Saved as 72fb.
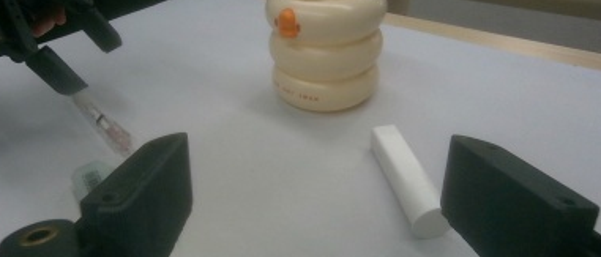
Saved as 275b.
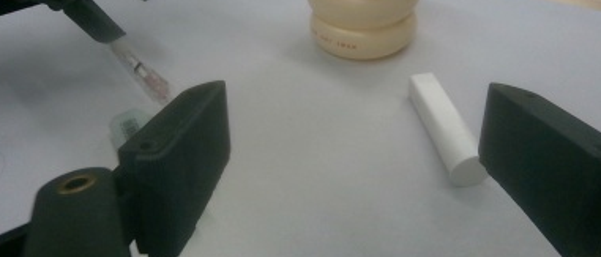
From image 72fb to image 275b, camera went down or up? Down
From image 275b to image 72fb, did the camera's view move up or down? Up
